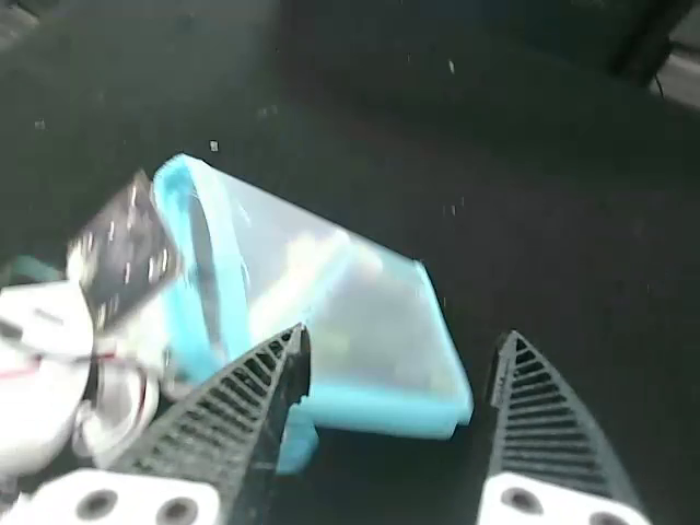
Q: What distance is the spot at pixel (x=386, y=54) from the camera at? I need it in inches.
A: 19.2 in
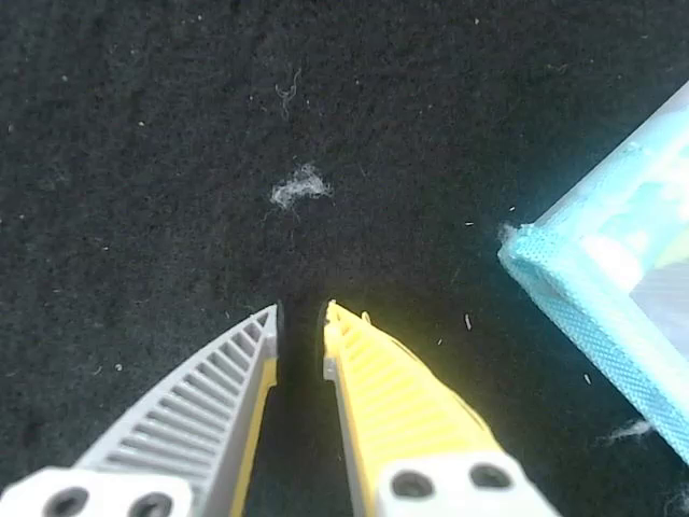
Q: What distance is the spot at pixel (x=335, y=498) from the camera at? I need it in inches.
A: 5.3 in
